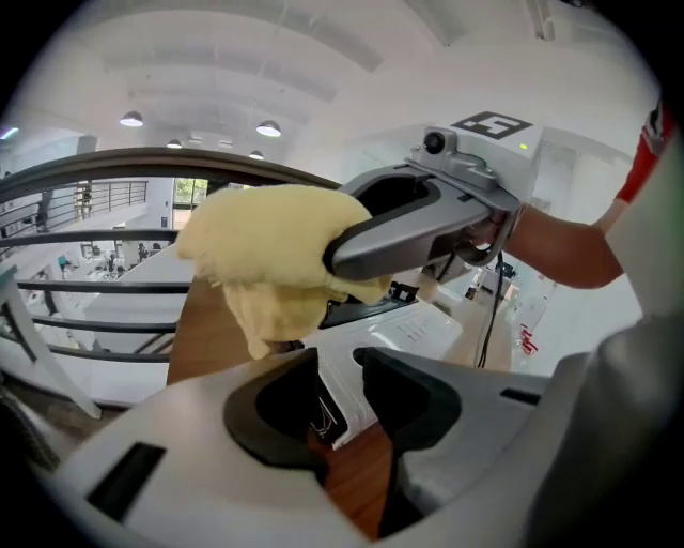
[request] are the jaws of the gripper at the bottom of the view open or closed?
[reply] they're open, with a gap between them.
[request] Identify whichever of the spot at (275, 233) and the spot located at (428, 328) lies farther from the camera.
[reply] spot located at (428, 328)
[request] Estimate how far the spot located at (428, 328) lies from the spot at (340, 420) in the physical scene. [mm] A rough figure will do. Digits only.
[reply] 179
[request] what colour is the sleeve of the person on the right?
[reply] the sleeve is red.
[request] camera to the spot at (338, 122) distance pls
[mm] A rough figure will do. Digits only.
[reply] 2701
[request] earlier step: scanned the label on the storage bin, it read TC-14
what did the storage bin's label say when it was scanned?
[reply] the bin's label said TC-14.
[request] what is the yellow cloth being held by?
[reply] the other grey gripper
